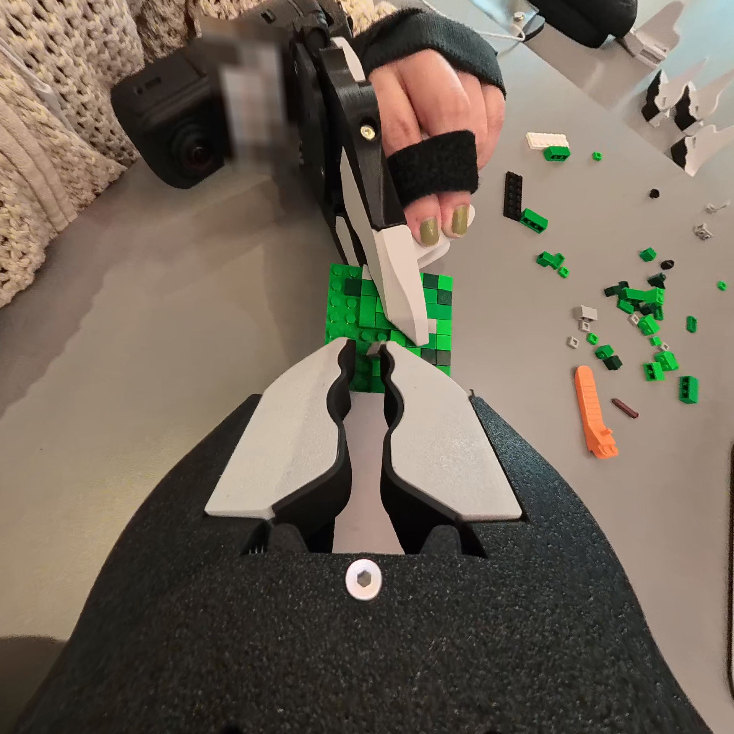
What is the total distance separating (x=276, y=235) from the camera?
0.21 m

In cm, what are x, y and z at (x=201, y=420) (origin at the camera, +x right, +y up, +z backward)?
(-9.5, -3.1, -17.6)

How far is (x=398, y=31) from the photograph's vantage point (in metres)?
0.14

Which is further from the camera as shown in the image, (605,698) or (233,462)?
(233,462)

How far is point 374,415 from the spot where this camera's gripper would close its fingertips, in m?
0.07

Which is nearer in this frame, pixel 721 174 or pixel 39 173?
pixel 39 173

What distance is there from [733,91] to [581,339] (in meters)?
0.66

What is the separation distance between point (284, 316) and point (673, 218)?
438 mm

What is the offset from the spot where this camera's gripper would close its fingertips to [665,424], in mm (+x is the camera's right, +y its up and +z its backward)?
(263, -61, -129)

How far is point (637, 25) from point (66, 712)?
2.800ft

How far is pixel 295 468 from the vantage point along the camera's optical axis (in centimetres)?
7.2

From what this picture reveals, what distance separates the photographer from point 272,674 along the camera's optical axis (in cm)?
4.0

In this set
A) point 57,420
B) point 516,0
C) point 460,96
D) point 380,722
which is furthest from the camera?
point 516,0

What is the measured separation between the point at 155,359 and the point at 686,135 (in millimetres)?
716

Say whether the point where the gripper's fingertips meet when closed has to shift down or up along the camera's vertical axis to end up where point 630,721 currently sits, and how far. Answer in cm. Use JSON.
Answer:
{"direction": "down", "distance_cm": 5.3}

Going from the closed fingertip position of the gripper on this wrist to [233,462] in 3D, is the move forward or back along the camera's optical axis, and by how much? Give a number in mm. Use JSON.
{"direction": "back", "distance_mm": 71}

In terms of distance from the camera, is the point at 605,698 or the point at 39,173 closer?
the point at 605,698

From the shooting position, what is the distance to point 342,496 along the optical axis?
77mm

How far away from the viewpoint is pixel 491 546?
0.189 feet

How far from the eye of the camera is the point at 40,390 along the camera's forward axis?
0.521ft

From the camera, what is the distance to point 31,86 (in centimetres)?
12.7

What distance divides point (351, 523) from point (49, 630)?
0.14 m

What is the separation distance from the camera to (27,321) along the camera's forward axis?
0.16m

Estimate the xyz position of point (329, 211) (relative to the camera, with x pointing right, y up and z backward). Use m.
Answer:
(-0.023, 0.097, -0.192)

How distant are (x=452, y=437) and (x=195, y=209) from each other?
0.22m

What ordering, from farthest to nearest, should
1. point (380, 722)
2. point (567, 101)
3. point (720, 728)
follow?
point (567, 101) → point (720, 728) → point (380, 722)

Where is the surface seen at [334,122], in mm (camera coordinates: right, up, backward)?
(-14, 106, -133)
